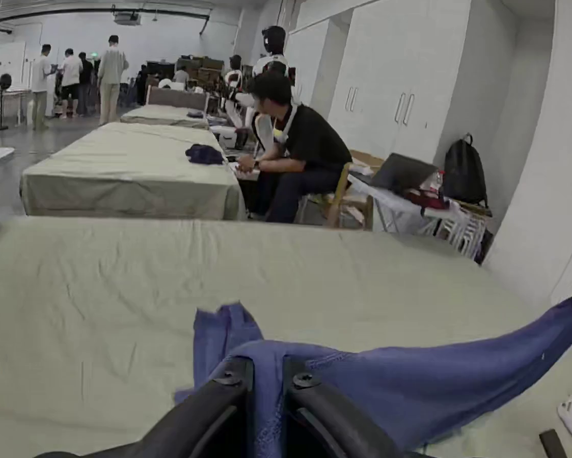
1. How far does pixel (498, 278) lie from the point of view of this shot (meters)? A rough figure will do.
1.35
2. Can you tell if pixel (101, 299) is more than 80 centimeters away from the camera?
No.
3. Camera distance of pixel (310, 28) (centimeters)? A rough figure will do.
398
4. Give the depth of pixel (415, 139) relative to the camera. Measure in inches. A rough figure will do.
80
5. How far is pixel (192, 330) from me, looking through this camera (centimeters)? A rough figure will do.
53
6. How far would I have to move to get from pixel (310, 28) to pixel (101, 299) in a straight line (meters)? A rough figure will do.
4.92
